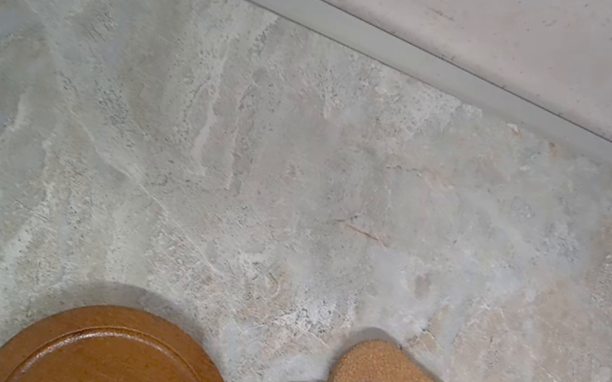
<question>What depth would a depth sensor at the camera report for the spot at pixel (327, 227)? Roughly is fine. Reply in plain English.</question>
<answer>Close to 26 cm.</answer>
<question>What's the z-distance of the spot at pixel (17, 185) from the camera? Roughly is fine. Reply in plain English.</question>
<answer>Estimated at 21 cm.</answer>
<question>What's the depth to the spot at pixel (51, 354)? Roughly is fine. Reply in plain English.</question>
<answer>I'd estimate 19 cm.</answer>
<question>How far back from the lens is the spot at pixel (409, 132)? Roughly is fine. Reply in plain English.</question>
<answer>About 29 cm.</answer>
